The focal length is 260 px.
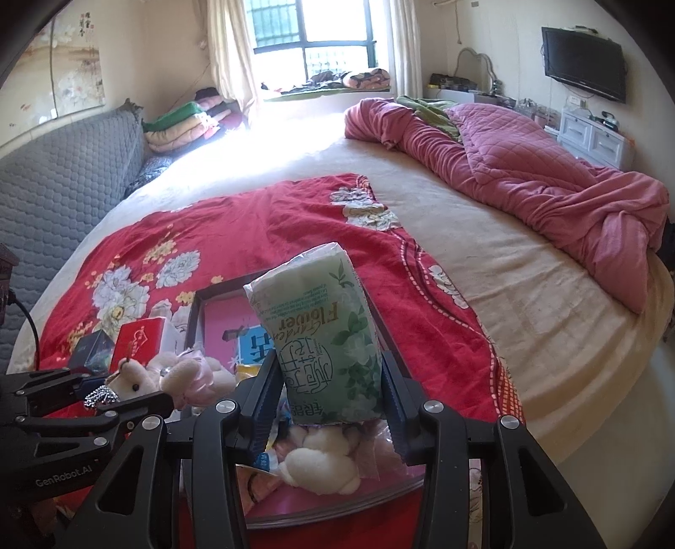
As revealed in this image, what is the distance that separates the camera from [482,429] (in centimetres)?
6.7

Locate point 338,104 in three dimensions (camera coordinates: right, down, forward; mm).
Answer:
(61, -2029, 2349)

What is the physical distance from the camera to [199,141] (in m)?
1.475

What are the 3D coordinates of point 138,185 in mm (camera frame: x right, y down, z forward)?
(-1070, -569, 1054)

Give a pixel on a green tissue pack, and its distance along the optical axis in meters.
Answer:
(323, 334), 0.104 meters

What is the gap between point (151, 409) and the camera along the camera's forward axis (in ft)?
0.383

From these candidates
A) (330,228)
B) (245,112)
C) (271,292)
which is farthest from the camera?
(245,112)

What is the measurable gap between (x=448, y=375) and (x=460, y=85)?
3333mm

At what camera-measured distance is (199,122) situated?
1.403 meters

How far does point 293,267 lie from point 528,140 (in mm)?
808

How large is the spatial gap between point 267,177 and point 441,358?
28.07 inches

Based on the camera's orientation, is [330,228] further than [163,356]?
Yes

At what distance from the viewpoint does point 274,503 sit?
16.4 cm

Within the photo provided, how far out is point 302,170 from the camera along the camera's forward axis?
0.749 meters

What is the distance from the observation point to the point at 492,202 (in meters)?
0.491

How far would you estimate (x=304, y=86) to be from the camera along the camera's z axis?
237.5 centimetres

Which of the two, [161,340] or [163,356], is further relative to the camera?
[161,340]

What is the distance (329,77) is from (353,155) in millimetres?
2737
